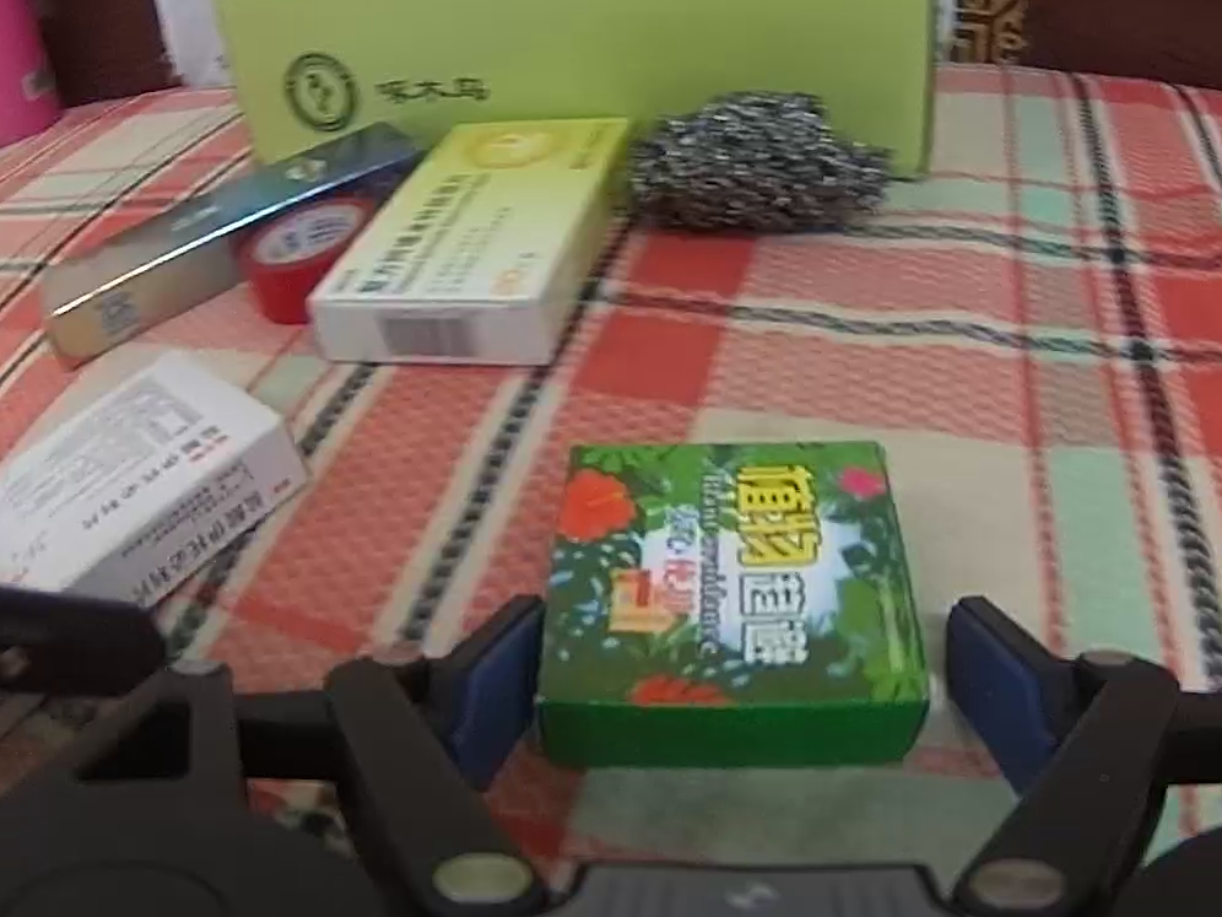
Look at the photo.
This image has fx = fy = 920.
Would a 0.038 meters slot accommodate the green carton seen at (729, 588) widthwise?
no
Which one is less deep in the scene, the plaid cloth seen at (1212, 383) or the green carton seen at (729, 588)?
That would be the green carton.
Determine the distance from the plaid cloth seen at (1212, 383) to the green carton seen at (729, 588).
Roughly 15.6 centimeters.
